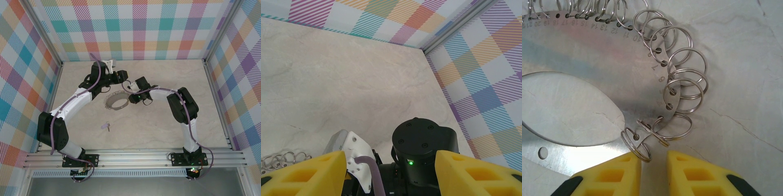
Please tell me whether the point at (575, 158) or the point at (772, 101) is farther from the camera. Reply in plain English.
The point at (575, 158) is the farther one.
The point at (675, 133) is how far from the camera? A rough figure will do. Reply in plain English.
Roughly 97 mm from the viewpoint.
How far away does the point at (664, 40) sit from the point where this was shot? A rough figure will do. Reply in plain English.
It's roughly 108 mm from the lens.
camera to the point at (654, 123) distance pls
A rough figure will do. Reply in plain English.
Roughly 100 mm from the viewpoint.
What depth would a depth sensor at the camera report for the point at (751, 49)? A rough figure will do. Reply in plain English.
I'd say 93 mm.
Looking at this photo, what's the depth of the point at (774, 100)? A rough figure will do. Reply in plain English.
Close to 86 mm.
